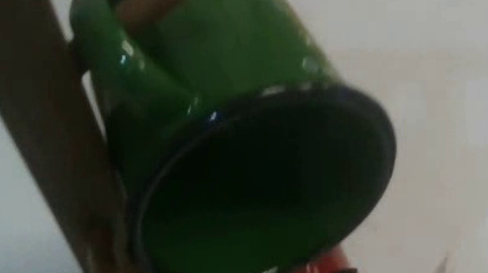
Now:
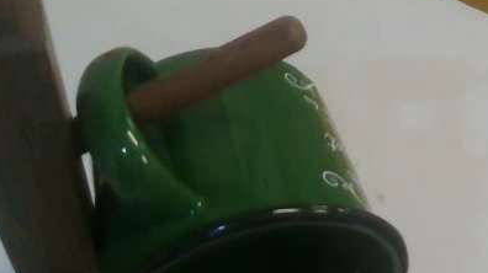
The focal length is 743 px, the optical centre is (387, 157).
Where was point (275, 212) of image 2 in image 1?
[263, 93]
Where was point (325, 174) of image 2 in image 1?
[305, 62]
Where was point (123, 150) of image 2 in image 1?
[122, 60]
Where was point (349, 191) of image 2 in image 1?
[329, 76]
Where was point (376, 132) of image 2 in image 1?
[359, 69]
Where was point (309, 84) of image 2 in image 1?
out of view
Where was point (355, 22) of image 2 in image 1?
out of view
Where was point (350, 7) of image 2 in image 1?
out of view
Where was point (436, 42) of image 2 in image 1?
out of view
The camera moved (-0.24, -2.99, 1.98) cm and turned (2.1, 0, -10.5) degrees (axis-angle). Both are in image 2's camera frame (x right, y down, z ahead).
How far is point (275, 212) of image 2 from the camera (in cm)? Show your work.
Same point in image 1: (263, 93)
Lens distortion: small
Corrected for the turn = (263, 93) rotated by (-2.1, 0, 10.5) degrees = (275, 99)
Parallax in y = 99 - 212 = -113 px
Pixels from centre = 99 - 157 = -58 px
Depth = (focal length · move down - pixels from centre · move ahead) / parallax = (743 · (-2.99) - (-58) · 1.98) / (-113) = (-2221.57 - (-114.84)) / (-113) = -2106.73 / (-113) = 18.6 cm
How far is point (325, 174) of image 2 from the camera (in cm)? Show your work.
Same point in image 1: (305, 62)
Lens distortion: small
Corrected for the turn = (305, 62) rotated by (-2.1, 0, 10.5) degrees = (321, 76)
Parallax in y = 76 - 174 = -98 px
Pixels from centre = 76 - 157 = -81 px
Depth = (focal length · move down - pixels from centre · move ahead) / parallax = (743 · (-2.99) - (-81) · 1.98) / (-98) = (-2221.57 - (-160.38)) / (-98) = -2061.19 / (-98) = 21.0 cm
